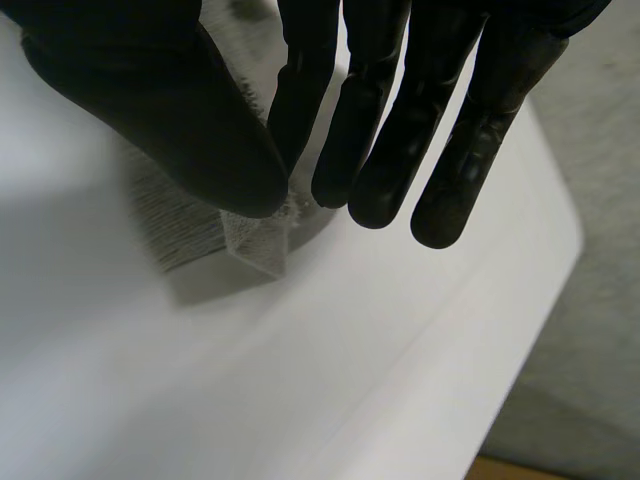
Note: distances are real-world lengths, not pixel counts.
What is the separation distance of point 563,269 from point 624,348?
25.9 cm

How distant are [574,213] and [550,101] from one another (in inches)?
7.22

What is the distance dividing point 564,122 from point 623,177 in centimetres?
11.5

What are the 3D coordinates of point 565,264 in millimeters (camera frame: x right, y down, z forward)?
(364, 41, 571)

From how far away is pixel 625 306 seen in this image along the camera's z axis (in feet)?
2.13

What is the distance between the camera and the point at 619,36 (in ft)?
1.66

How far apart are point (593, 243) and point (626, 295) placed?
0.10 meters

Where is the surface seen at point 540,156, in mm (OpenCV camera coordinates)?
(345, -124, 603)

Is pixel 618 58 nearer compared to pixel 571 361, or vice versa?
pixel 618 58

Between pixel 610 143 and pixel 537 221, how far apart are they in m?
0.16

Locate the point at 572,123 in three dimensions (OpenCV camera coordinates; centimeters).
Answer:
(38.3, -16.9, 58.4)

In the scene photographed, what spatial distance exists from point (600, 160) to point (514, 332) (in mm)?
324

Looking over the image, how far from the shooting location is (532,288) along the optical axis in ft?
1.63

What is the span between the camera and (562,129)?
596 mm

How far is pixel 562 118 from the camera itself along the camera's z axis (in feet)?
1.93

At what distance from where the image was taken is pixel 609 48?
0.52 m

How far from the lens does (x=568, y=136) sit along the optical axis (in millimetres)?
595

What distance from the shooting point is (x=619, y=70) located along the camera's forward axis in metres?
0.52

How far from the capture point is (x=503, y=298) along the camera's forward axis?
0.45 metres
